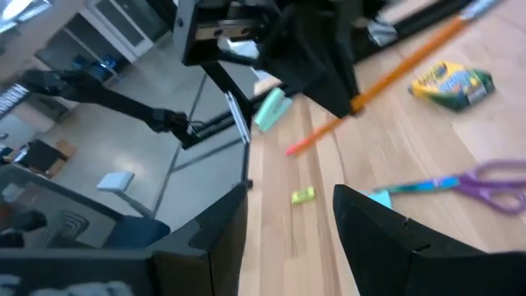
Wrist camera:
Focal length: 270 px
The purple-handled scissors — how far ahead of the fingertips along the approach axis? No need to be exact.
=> 22 centimeters
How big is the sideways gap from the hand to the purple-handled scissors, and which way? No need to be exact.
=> 28 centimeters to the right
